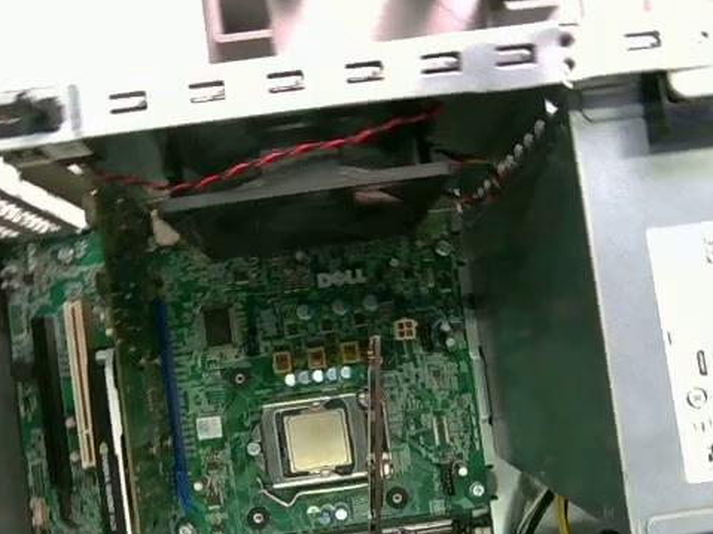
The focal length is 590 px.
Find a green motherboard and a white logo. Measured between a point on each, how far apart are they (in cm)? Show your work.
Green motherboard: at (222, 369), depth ≈ 31.8 cm
White logo: at (346, 277), depth ≈ 32.1 cm
Gap in the image plane ≈ 8.3 cm
Depth gap = 32.1 - 31.8 = 0.3 cm
Straight-line distance = √(gap in the image plane² + depth gap²) = √(8.3² + 0.3²) = 8.3 cm
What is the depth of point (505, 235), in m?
0.261
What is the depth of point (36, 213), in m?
0.273
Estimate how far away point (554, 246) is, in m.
0.208
